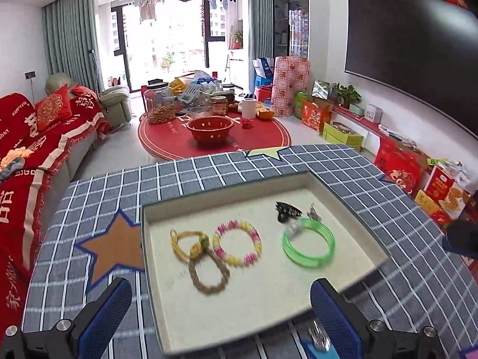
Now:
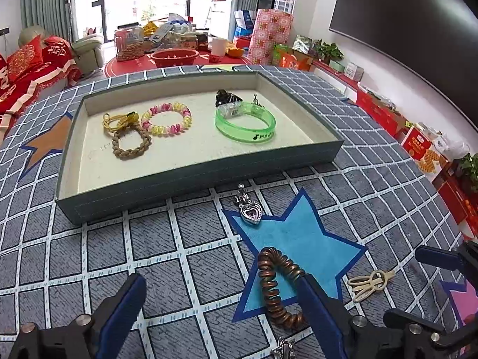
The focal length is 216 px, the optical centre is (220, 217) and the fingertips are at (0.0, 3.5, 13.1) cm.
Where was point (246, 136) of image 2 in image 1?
[312, 263]
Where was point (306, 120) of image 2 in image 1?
[359, 232]
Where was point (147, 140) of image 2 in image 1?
[226, 273]
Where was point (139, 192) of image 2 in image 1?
[234, 338]
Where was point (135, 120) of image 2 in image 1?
[207, 245]
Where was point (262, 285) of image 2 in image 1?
out of view
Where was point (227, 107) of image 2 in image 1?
[292, 227]
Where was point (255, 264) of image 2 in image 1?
out of view
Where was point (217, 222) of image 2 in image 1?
[296, 352]
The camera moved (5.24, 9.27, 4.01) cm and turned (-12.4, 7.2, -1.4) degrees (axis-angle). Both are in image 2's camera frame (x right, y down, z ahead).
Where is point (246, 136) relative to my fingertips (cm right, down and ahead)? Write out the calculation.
Same point in image 1: (312, 263)
Lens distortion: too large to triangulate
Depth by eye ≈ 22.5 cm
Right of the camera ≈ 2.8 cm
Down from the camera ≈ -8.9 cm
Offset = (right, down, depth) − fingertips = (2.8, -8.9, 22.5) − (0.0, 3.5, 13.1) = (2.8, -12.4, 9.4) cm
Between the fingers? no
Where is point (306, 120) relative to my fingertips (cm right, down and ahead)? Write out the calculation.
Same point in image 1: (359, 232)
Lens distortion: too large to triangulate
Depth by eye ≈ 25.4 cm
Right of the camera ≈ 11.5 cm
Down from the camera ≈ -13.1 cm
Offset = (right, down, depth) − fingertips = (11.5, -13.1, 25.4) − (0.0, 3.5, 13.1) = (11.5, -16.6, 12.3) cm
Between the fingers? no
